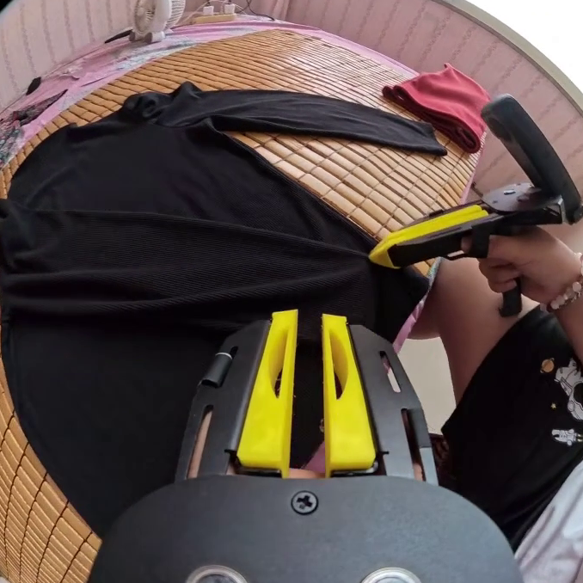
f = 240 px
**What's the z-distance of the point at [492, 273] from the camera? Reply in plain English.**
Roughly 18.8 cm from the viewpoint.

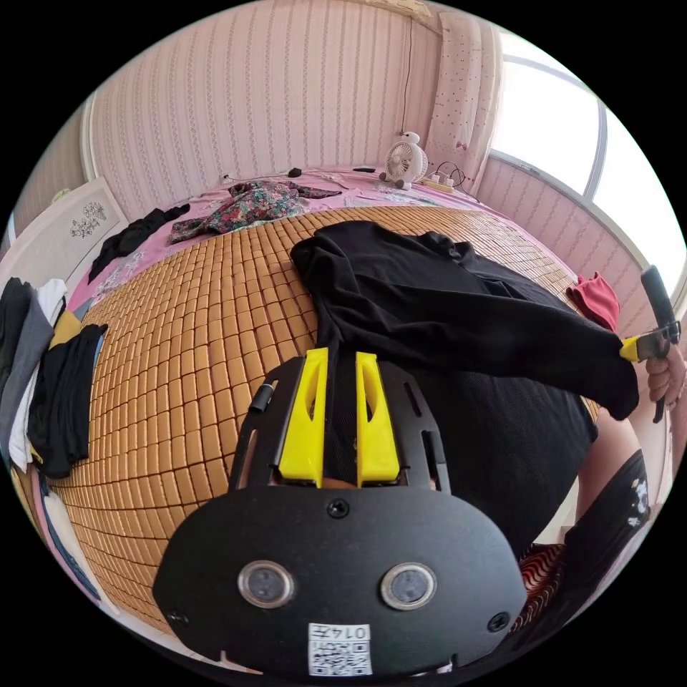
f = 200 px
**What's the z-distance of the point at [383, 443] from the camera? Reply in plain English.**
Roughly 7.0 cm from the viewpoint.

